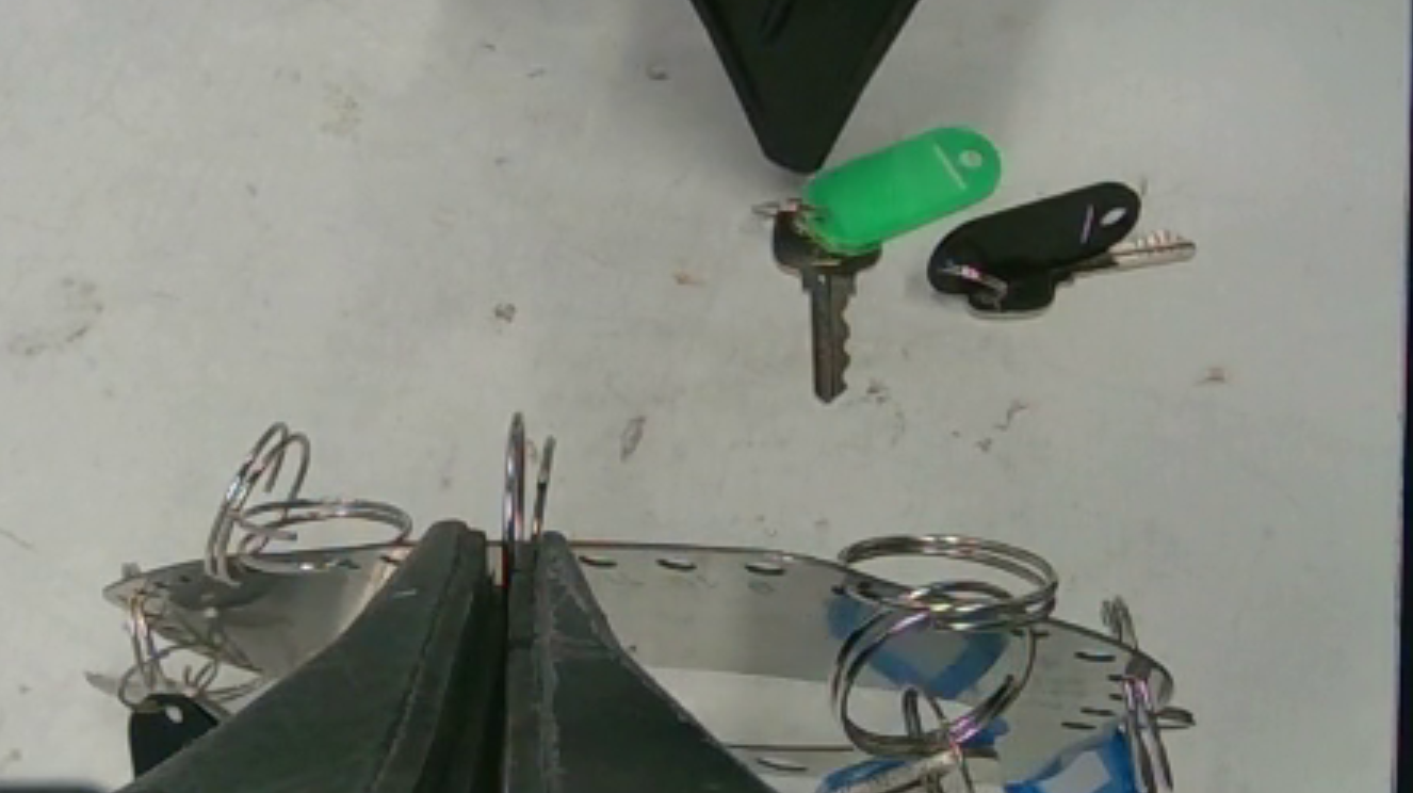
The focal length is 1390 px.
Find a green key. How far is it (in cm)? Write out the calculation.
Pixel: (922, 177)
Endpoints: (803, 228), (996, 151)
Apparent span = sqrt((996 - 803)^2 + (228 - 151)^2) = 208 px
True span: about 5.0 cm
Depth = focal length * true span / apparent span = 1390 * 5.0 / 208 = 33.4 cm
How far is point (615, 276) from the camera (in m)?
0.33
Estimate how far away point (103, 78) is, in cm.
37.8
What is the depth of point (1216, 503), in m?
0.28
